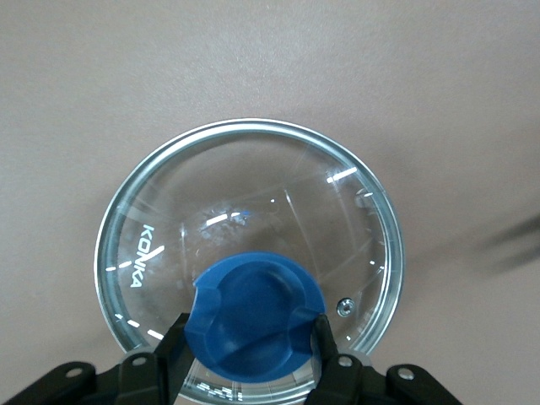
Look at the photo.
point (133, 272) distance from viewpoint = 18 cm
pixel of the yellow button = No yellow button in view
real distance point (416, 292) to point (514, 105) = 13 cm
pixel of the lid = (254, 203)
